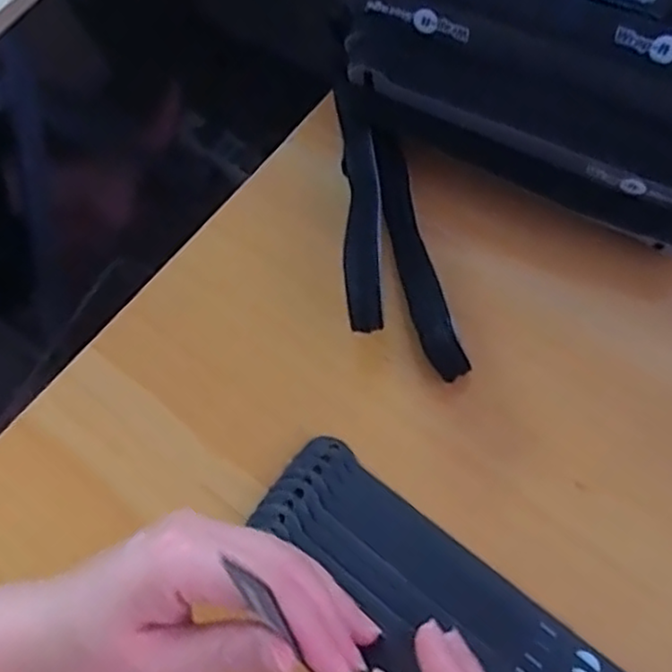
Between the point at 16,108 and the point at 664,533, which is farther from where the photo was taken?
the point at 16,108

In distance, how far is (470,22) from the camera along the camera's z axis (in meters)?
0.379

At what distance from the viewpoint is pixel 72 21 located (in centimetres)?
96.5

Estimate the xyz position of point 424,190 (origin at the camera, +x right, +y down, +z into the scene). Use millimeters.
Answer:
(52, -86, 415)

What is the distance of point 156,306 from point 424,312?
15.7 centimetres

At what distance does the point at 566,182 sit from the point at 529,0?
0.099m

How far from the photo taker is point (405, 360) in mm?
388

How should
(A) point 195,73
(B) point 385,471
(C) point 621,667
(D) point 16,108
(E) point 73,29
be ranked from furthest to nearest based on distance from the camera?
(A) point 195,73 > (E) point 73,29 > (D) point 16,108 > (B) point 385,471 > (C) point 621,667

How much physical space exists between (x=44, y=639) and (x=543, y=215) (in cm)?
33.4

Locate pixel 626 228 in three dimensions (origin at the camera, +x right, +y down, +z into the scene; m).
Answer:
(0.159, -0.058, 0.382)

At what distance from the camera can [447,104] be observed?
1.242 ft

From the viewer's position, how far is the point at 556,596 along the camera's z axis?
0.323m

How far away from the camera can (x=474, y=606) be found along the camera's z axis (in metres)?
0.320

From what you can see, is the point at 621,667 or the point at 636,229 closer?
the point at 621,667

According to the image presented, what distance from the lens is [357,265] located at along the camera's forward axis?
0.354 m

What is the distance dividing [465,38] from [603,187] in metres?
0.110

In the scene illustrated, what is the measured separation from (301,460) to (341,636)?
4.18 inches

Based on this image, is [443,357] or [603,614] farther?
[443,357]

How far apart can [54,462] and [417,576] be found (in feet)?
0.690

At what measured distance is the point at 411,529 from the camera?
33.5cm

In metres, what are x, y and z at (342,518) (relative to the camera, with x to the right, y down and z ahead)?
(0.003, 0.087, 0.335)

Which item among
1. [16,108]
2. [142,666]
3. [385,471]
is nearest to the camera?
[142,666]

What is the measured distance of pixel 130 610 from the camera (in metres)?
0.246
